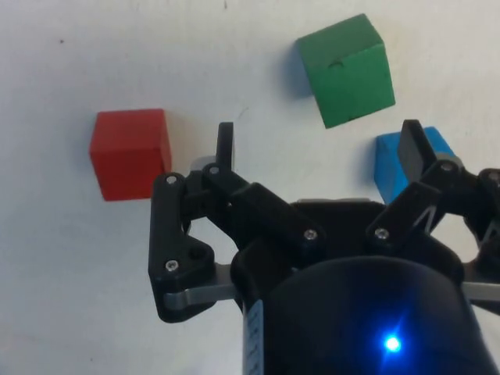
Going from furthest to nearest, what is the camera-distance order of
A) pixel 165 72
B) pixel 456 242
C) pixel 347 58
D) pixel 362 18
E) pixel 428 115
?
pixel 456 242, pixel 428 115, pixel 165 72, pixel 362 18, pixel 347 58

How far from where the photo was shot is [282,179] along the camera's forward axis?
42.7cm

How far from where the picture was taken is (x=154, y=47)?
33.7 centimetres

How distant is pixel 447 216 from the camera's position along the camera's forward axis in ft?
1.575

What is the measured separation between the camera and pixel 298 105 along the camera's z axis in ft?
1.240

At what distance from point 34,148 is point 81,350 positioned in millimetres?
297

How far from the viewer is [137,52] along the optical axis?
0.337m

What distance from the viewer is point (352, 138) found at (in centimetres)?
40.5

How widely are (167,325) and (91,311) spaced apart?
88 mm

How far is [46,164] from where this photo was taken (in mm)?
393

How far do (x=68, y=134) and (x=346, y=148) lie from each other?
22.8cm

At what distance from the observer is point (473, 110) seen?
1.300ft

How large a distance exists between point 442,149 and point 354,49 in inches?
4.91

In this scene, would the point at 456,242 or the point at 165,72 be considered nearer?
the point at 165,72

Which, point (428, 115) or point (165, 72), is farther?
point (428, 115)

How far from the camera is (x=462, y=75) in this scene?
0.374 m

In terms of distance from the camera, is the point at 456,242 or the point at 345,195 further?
the point at 456,242

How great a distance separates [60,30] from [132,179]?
11.1 centimetres

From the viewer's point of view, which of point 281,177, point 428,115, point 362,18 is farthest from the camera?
point 281,177

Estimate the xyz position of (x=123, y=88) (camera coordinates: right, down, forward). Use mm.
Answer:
(-95, -80, 355)

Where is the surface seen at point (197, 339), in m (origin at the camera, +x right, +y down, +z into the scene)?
(-0.067, 0.176, 0.585)

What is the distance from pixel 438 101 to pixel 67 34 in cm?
28.5

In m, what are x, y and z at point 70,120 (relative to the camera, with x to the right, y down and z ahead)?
(-0.139, -0.058, 0.368)
